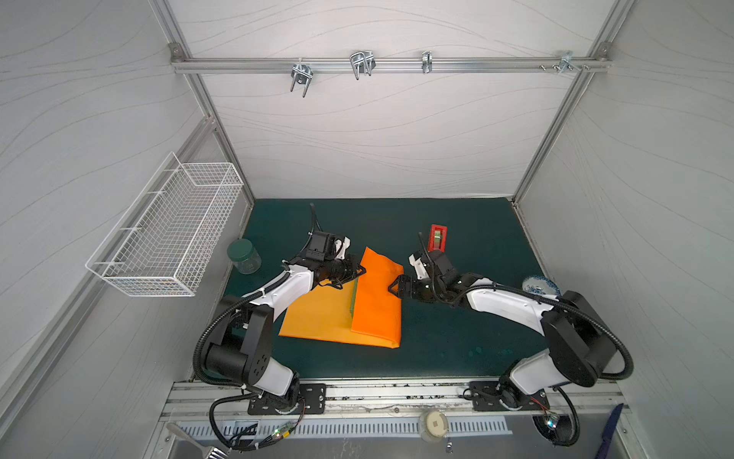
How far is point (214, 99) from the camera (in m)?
0.926
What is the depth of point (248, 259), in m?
0.942
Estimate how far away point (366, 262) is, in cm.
91.5
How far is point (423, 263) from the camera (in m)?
0.715
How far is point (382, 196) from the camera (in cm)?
122.8
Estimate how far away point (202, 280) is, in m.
0.631
